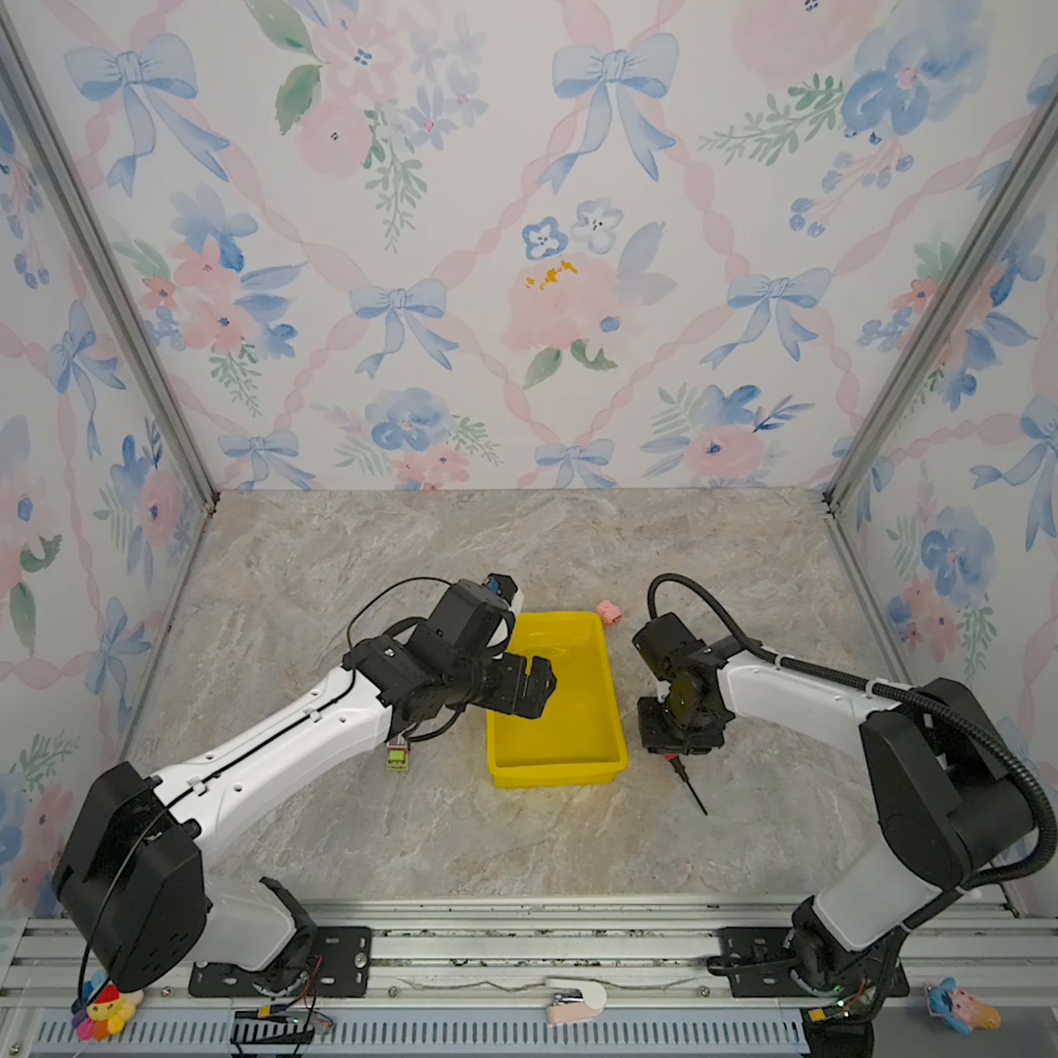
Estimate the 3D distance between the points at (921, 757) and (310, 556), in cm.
92.2
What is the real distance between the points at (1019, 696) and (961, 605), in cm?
15.4
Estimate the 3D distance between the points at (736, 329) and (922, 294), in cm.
25.6
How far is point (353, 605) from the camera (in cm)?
107.3
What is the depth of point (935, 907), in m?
0.551
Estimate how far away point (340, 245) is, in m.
0.912
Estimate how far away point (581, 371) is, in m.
1.061
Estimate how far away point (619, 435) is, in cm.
115.7
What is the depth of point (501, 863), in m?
0.828
